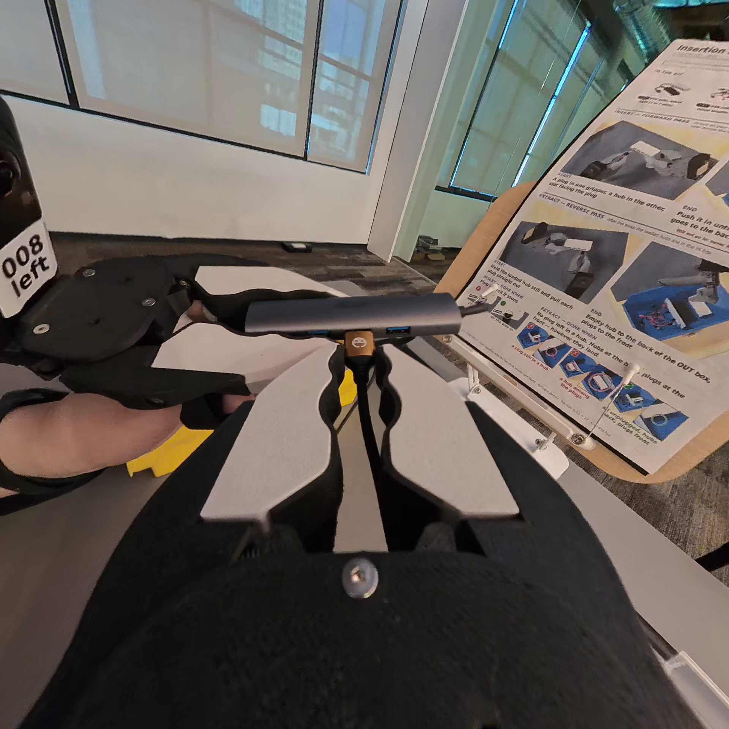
Q: Tell me the distance from the viewpoint to the hub at [355, 311]. Use millimetres. Tell me briefly.
A: Somewhere near 156 millimeters.
Q: Estimate the camera's range to the wooden stand at [489, 229]. Use millimetres. Answer in a sentence.
A: The camera is 422 millimeters from the wooden stand at [489, 229].
Q: In this image, is the grey table at [79, 572] over 100 millimeters away from the camera? (yes/no)
A: Yes
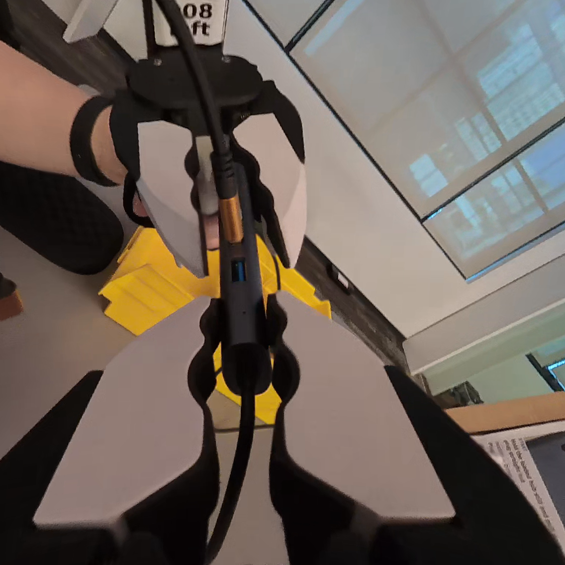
Q: Tell me the distance from the viewpoint to the spot at pixel [292, 190]. Use millimetres. Tell me briefly.
A: Somewhere near 190 millimeters.
Q: Estimate the camera's range to the gold plug at [230, 217]. Use millimetres. Answer in a sentence.
A: The camera is 137 millimeters from the gold plug at [230, 217].
Q: In this image, is the yellow bin at [144, 289] over 900 millimeters away from the camera? (yes/no)
A: No
